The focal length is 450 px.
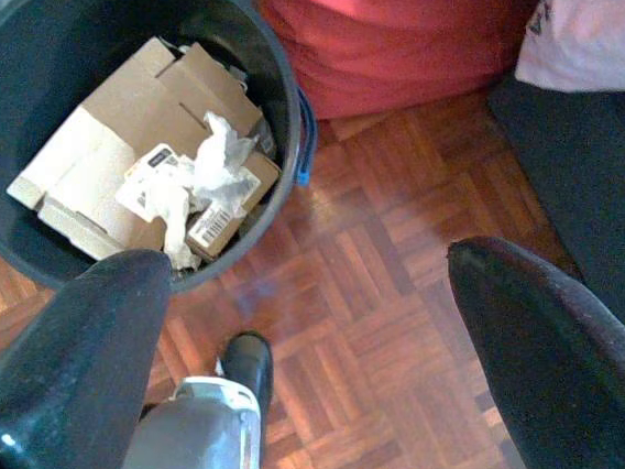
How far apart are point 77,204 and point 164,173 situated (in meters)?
0.09

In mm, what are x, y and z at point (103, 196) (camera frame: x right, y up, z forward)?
(-223, 40, 471)

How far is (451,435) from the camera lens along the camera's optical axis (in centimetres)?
63.2

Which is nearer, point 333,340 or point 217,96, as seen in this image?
point 217,96

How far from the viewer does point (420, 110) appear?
0.65 m

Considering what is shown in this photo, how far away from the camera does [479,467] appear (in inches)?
24.85

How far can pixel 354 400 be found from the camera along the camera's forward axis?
0.63m

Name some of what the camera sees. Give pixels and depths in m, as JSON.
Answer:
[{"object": "dark bin", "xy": [288, 95], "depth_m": 0.416}, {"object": "floor", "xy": [397, 337], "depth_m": 0.637}]

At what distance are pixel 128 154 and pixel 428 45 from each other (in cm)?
34.6

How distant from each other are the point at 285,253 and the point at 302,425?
9.63 inches

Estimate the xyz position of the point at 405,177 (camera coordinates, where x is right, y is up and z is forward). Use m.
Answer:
(0.135, 0.082, 0.650)

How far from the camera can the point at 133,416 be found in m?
0.08

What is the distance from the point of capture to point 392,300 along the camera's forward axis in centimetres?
64.0

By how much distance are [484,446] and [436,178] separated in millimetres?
388

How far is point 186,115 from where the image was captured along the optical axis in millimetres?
491

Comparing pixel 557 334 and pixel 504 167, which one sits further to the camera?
pixel 504 167

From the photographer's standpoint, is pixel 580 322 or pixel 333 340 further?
pixel 333 340

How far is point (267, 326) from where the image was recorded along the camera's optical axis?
635 mm
